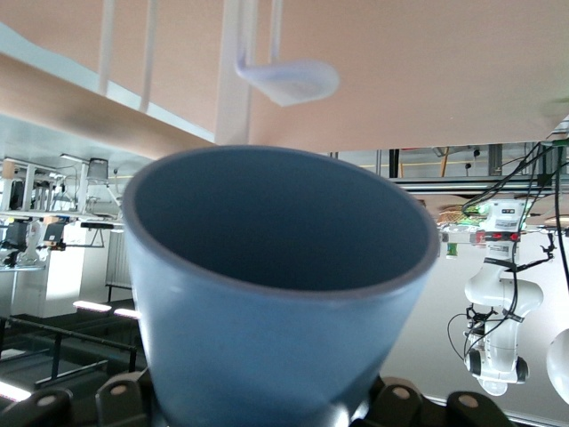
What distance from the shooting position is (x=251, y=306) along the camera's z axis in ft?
0.212

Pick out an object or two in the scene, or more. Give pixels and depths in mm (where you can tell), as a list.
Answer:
- cup (276,294): 64 mm
- rack (148,58)

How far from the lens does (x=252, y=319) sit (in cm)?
6.6

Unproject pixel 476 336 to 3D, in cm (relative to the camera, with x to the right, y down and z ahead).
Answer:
(72.4, 45.6, 130.6)

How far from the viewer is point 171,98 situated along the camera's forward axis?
1.620 ft

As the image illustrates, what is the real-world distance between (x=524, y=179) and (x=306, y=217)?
1.188 meters

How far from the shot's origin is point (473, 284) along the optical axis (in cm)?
126.9

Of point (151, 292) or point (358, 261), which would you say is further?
point (358, 261)

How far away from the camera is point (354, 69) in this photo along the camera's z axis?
1.287 feet

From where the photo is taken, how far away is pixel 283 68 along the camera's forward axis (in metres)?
0.140

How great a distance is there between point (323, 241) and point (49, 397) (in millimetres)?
98

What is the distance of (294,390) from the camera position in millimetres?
77

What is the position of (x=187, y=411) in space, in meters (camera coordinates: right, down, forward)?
(-0.026, 0.050, 0.088)

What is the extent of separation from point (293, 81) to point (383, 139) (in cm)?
53.3

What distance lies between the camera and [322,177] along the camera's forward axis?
4.59 inches

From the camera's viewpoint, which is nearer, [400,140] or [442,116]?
[442,116]

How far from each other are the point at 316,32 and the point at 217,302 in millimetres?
326

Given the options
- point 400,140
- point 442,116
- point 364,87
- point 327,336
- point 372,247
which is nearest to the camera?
point 327,336
